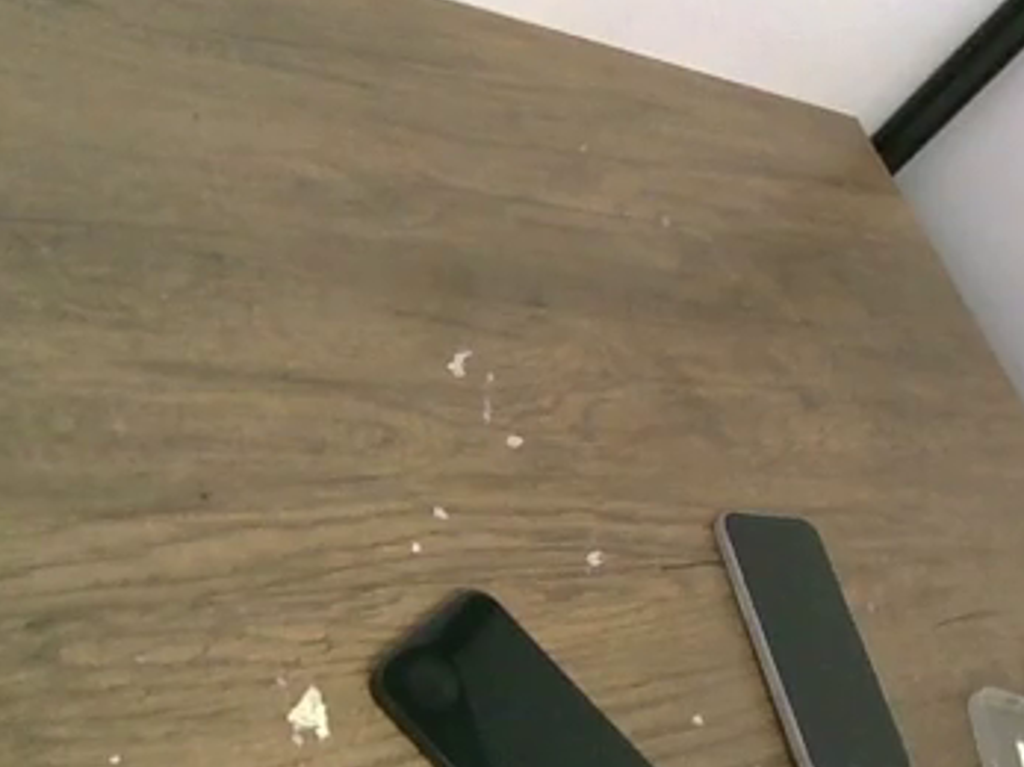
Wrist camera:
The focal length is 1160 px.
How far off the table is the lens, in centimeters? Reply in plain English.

The camera is 37.1 cm above the table.

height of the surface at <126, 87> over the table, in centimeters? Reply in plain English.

The surface at <126, 87> is 0.0 cm above the table.

